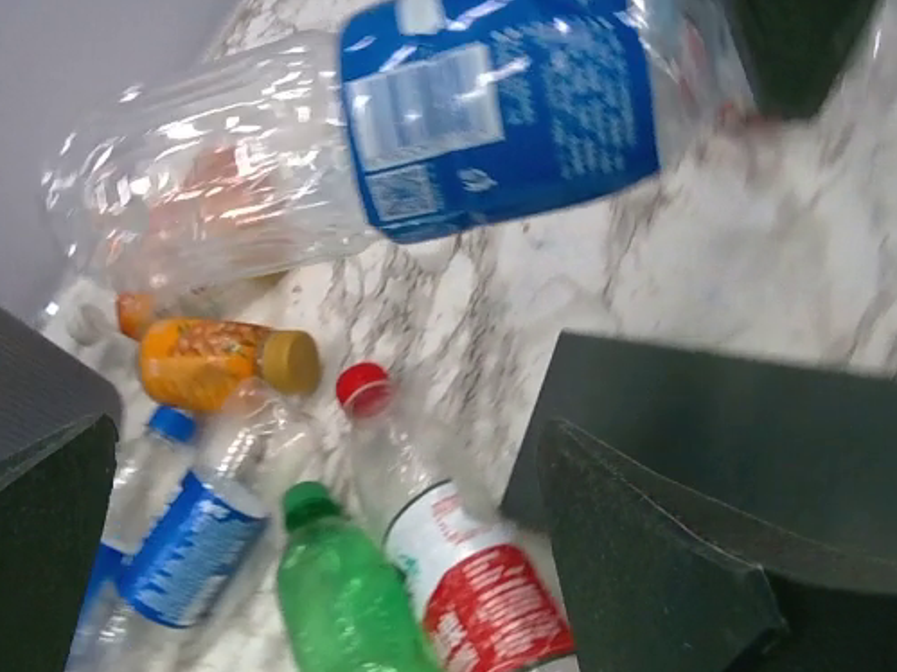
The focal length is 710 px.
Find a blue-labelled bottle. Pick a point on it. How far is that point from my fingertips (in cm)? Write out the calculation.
Where the fingertips would meet: at (324, 436), depth ~ 14.9 cm
Blue-labelled bottle: at (520, 90), depth ~ 15.8 cm
Ahead = object depth - fingertip depth = 15.8 - 14.9 = 0.9 cm
Right of the fingertips ~ 4.4 cm
Down from the fingertips ~ -7.6 cm
Straight-line distance = sqrt(ahead**2 + right**2 + down**2) = sqrt(0.9**2 + 4.4**2 + (-7.6)**2) = 8.8 cm
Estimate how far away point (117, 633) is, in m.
0.39
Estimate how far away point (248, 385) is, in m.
0.41
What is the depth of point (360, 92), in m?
0.17
